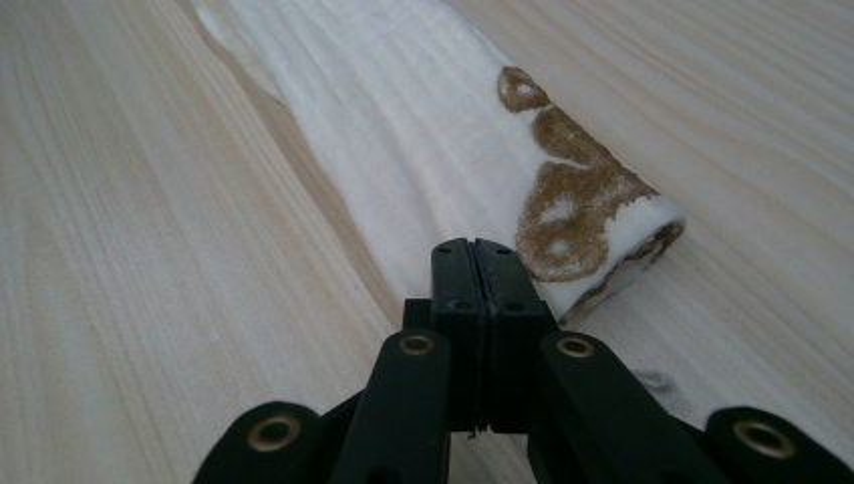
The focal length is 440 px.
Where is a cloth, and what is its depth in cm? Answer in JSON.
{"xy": [454, 158], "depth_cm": 12.4}
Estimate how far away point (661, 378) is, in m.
0.107
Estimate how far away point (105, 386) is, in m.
0.116
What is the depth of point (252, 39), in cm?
17.3
